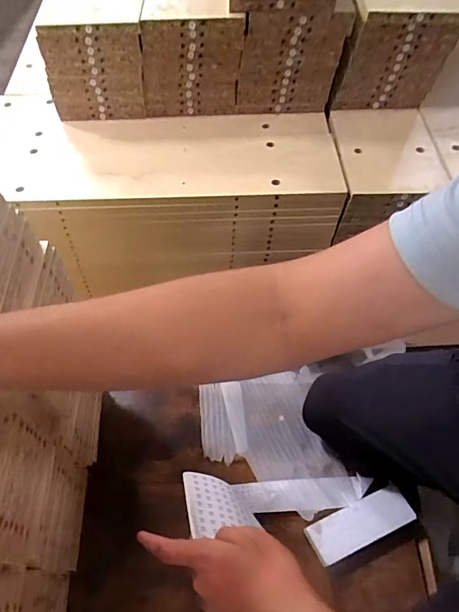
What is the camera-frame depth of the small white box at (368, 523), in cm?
65.6
